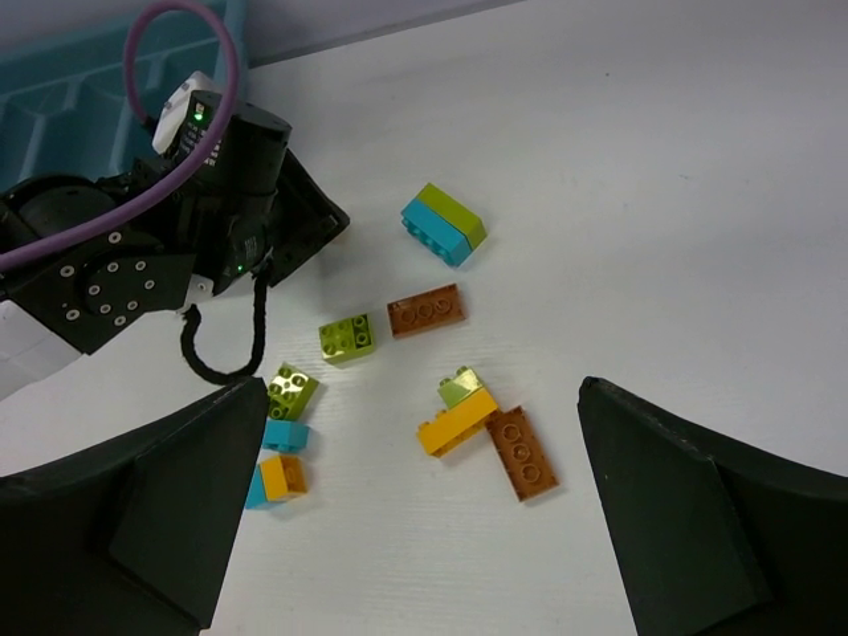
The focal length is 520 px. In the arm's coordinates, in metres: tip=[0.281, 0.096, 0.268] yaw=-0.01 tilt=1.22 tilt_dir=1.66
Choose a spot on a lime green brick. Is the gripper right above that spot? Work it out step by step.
Lime green brick: pixel (443, 204)
Where the gripper would land: (520, 460)
Error right in the image ~ -0.049 m
Error up in the image ~ 0.212 m
Image right, in the arm's axes = (cos(yaw), sin(yaw)) = (cos(-0.01), sin(-0.01)) = (1.000, -0.010)
Image up, in the arm's axes = (-sin(yaw), cos(yaw)) = (0.010, 1.000)
Move = error right * image right + error up * image up = -0.049 * (1.000, -0.010) + 0.212 * (0.010, 1.000) = (-0.047, 0.212) m
Goal = tip + move = (0.281, 0.096) + (-0.047, 0.212) = (0.234, 0.308) m
Distance to move = sqrt((-0.047)**2 + 0.212**2) = 0.217 m
Lined up (within 0.02 m)? 0.217 >= 0.02, so no
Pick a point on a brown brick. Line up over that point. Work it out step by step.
Brown brick: pixel (437, 308)
Where the gripper would land: (520, 460)
Error right in the image ~ -0.061 m
Error up in the image ~ 0.126 m
Image right, in the arm's axes = (cos(yaw), sin(yaw)) = (cos(-0.01), sin(-0.01)) = (1.000, -0.010)
Image up, in the arm's axes = (-sin(yaw), cos(yaw)) = (0.010, 1.000)
Move = error right * image right + error up * image up = -0.061 * (1.000, -0.010) + 0.126 * (0.010, 1.000) = (-0.060, 0.127) m
Goal = tip + move = (0.281, 0.096) + (-0.060, 0.127) = (0.221, 0.223) m
Distance to move = sqrt((-0.060)**2 + 0.127**2) = 0.140 m
Lined up to begin with (within 0.02 m)? 0.140 >= 0.02, so no
